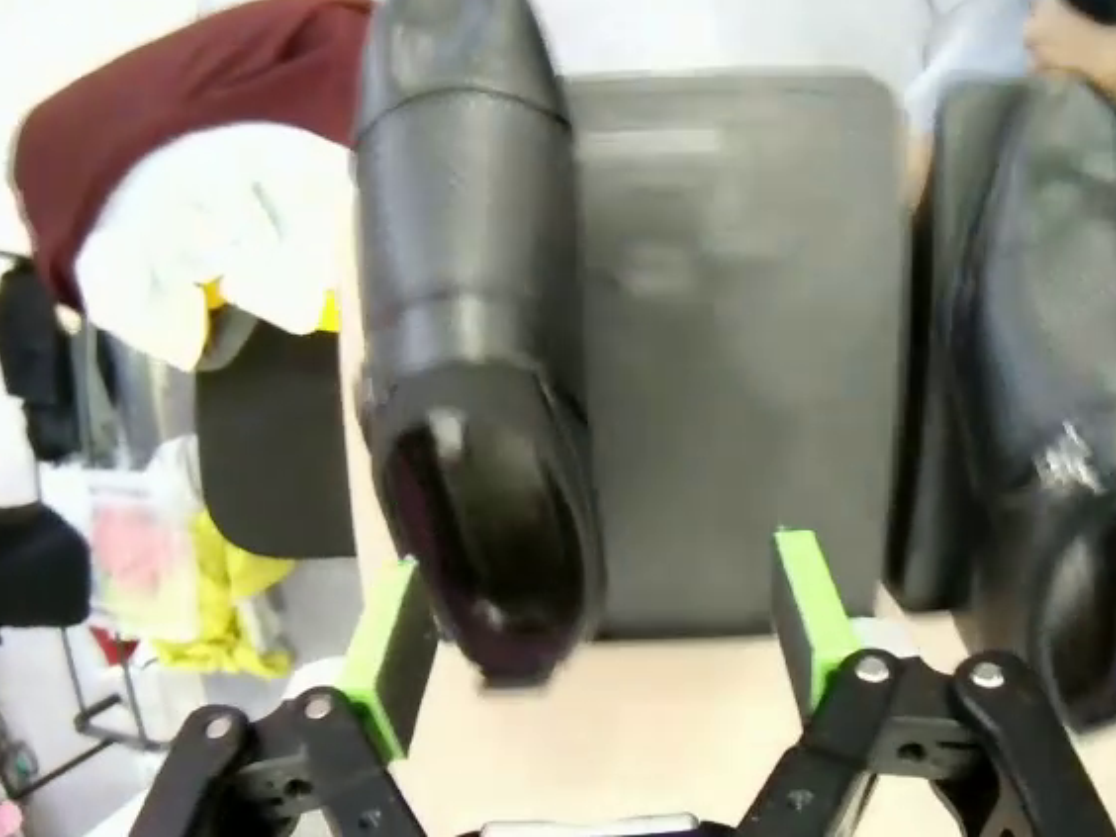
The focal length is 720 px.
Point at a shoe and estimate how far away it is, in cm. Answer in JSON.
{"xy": [471, 283], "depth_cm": 21.2}
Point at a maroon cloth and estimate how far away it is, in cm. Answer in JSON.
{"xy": [194, 86], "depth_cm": 56.0}
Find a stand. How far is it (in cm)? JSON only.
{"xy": [746, 343], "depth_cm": 28.5}
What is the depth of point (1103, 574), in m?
0.20
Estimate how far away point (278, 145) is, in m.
0.63
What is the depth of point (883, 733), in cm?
8.4
